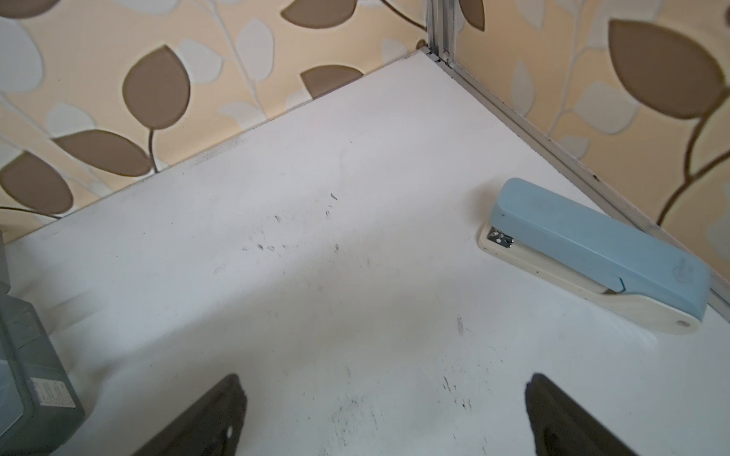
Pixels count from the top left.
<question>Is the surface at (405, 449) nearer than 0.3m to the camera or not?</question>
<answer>yep</answer>
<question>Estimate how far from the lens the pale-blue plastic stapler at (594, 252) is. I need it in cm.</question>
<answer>That's 18.8cm.</answer>
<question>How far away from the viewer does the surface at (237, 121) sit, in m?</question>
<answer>It's roughly 0.486m from the lens.</answer>
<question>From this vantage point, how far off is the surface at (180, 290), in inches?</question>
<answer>Roughly 13.0in.</answer>
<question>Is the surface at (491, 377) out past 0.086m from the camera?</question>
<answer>yep</answer>
